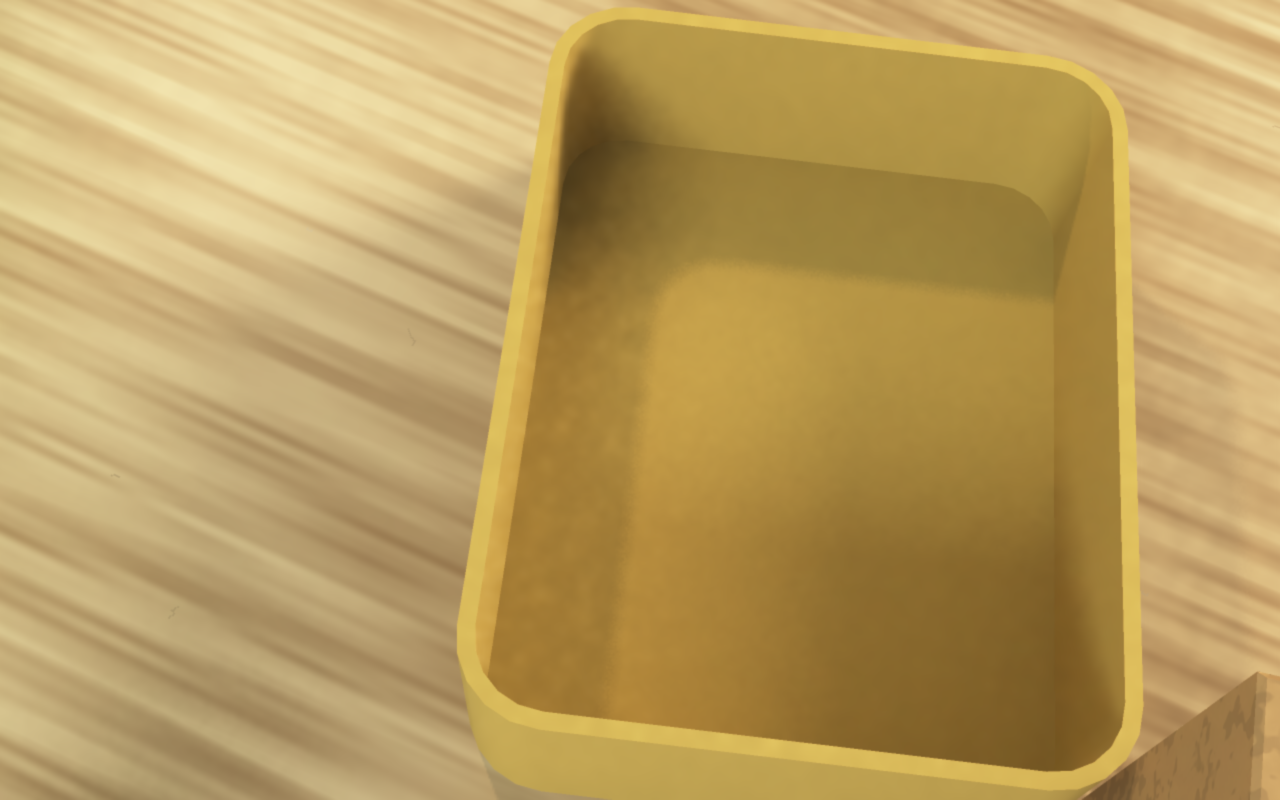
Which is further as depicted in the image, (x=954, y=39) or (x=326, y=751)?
(x=954, y=39)

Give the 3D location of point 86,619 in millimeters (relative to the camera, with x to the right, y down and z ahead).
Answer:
(-84, 33, 248)

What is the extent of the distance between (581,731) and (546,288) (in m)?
0.089

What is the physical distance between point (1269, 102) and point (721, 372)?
11.9 centimetres

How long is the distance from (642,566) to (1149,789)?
0.274 ft

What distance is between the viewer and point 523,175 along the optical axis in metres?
0.286

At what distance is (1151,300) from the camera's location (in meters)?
0.281

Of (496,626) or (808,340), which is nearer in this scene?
(496,626)

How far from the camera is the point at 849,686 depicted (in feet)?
0.807

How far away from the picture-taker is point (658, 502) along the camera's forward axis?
0.845ft

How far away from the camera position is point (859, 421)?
265 millimetres

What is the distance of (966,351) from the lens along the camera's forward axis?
0.892ft

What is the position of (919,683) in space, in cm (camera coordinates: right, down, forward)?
(4.2, 4.3, 24.7)

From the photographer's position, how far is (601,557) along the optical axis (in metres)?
0.253

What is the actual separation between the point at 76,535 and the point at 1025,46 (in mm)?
188

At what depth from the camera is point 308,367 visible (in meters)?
0.268

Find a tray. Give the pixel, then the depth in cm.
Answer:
(811,426), 26.5 cm

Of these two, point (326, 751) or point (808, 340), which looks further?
point (808, 340)
